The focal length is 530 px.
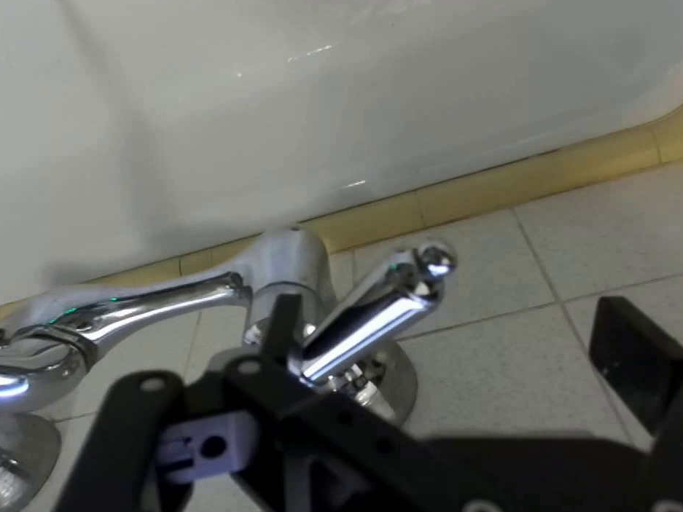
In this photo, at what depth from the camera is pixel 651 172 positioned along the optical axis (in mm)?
331

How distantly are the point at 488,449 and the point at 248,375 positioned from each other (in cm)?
5.0

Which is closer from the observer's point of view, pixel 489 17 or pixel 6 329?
pixel 6 329

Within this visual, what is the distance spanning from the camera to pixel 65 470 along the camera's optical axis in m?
0.29

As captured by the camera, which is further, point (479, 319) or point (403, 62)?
point (403, 62)

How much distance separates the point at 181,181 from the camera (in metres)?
0.37

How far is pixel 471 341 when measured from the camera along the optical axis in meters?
0.28

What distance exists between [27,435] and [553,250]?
1.022ft

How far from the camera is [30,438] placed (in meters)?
0.29

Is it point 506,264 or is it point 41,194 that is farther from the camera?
point 41,194

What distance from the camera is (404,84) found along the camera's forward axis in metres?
0.33

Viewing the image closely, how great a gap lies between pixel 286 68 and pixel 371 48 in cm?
5.2

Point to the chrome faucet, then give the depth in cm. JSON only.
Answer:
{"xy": [167, 302], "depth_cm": 21.9}

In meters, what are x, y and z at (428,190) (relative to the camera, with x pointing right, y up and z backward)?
(0.059, 0.044, -0.357)

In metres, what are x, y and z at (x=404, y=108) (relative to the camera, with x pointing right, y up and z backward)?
(0.040, 0.094, -0.339)

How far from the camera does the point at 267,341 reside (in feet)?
0.42

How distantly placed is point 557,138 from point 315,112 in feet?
0.52

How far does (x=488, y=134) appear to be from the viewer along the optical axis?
1.159ft
